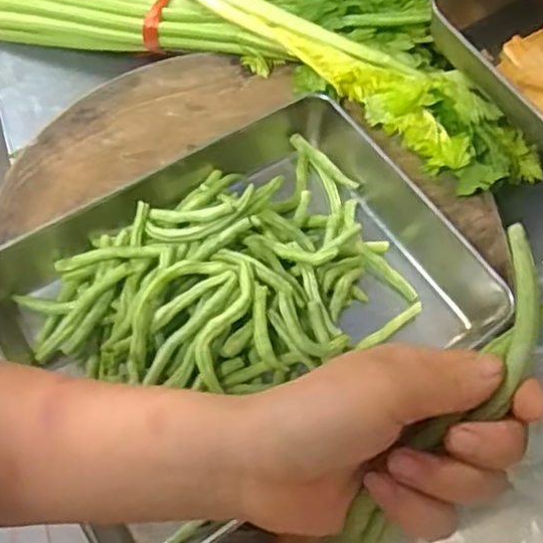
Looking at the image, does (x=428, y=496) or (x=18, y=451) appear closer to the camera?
(x=428, y=496)

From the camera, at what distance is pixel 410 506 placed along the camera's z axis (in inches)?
11.84

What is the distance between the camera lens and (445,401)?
0.977 ft

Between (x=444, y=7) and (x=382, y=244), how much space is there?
8.94 inches

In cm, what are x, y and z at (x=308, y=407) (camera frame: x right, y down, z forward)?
(1.5, 5.5, 29.1)

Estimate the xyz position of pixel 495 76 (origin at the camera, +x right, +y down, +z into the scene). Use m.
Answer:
(0.203, -0.177, 0.619)

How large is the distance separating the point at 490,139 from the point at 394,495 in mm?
475

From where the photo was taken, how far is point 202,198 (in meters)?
0.59

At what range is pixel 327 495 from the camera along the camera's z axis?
0.994ft

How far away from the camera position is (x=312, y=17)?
2.246ft

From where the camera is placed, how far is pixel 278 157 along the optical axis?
673mm

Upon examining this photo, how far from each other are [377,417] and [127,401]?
0.377ft

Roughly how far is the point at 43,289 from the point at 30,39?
0.34 meters

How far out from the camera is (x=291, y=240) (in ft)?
1.93

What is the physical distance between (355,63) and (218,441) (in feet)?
1.53

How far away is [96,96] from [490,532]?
0.52 m

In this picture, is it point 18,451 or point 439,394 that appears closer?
point 439,394

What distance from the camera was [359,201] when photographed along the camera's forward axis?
25.54 inches

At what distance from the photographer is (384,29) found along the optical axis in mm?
688

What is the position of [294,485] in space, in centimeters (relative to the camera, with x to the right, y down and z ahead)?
(0.9, 8.8, 30.0)
